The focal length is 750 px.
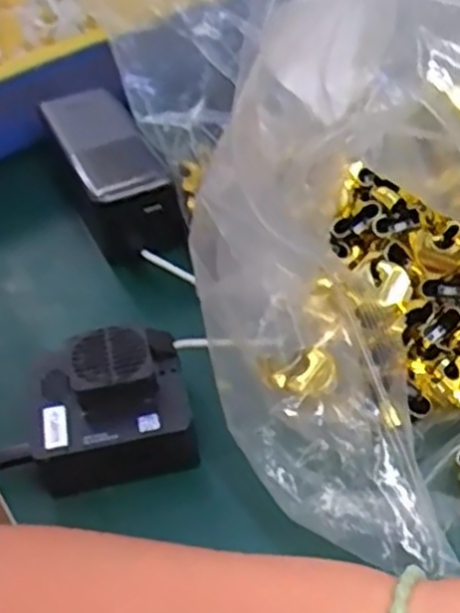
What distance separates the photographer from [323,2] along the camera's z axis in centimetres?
38.6

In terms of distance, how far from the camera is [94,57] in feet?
1.923

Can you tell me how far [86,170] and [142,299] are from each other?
85mm

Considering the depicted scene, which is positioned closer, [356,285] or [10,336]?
[356,285]

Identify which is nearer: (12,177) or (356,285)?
(356,285)

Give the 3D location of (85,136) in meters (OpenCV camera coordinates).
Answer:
(-0.092, -0.107, 0.539)

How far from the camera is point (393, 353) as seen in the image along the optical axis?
38.4 cm

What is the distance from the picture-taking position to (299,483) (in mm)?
333

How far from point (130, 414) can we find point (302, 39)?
199mm

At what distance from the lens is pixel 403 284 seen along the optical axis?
391mm

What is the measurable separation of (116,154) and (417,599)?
37.2cm

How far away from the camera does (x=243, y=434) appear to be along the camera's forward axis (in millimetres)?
345

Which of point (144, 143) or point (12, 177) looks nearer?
point (144, 143)

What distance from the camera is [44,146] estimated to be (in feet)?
1.990

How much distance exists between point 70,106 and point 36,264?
11.4 centimetres

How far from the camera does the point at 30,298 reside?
500 millimetres

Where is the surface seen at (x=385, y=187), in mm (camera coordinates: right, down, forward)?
(91, -67, 447)

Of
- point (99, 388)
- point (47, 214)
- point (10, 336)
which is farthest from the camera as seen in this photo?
point (47, 214)

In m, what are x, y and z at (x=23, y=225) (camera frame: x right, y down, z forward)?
(-0.142, -0.052, 0.567)

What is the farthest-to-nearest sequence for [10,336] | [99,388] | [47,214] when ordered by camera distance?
[47,214] > [10,336] > [99,388]

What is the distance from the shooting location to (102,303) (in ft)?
1.655

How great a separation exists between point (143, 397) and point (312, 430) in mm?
89

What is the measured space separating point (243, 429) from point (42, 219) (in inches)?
11.26
